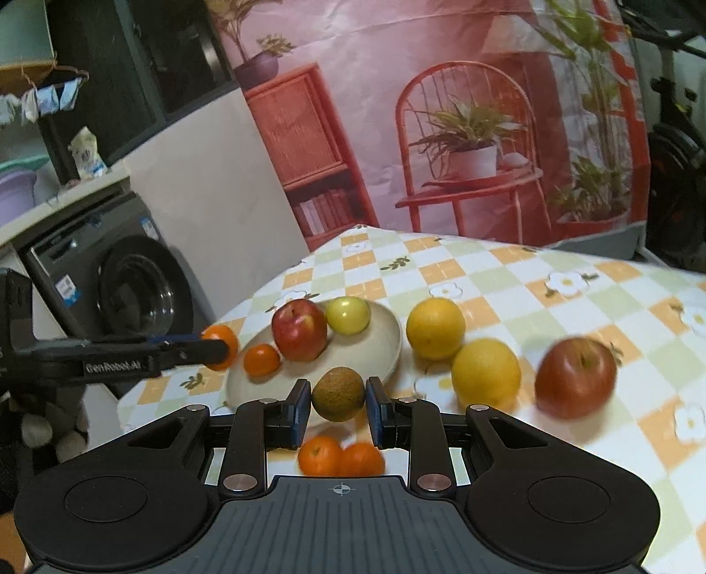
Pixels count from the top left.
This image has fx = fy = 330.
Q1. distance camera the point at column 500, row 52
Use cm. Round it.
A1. 59 centimeters

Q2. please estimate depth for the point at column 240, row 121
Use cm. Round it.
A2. 100 centimeters

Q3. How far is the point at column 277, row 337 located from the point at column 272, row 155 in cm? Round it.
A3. 64 centimeters

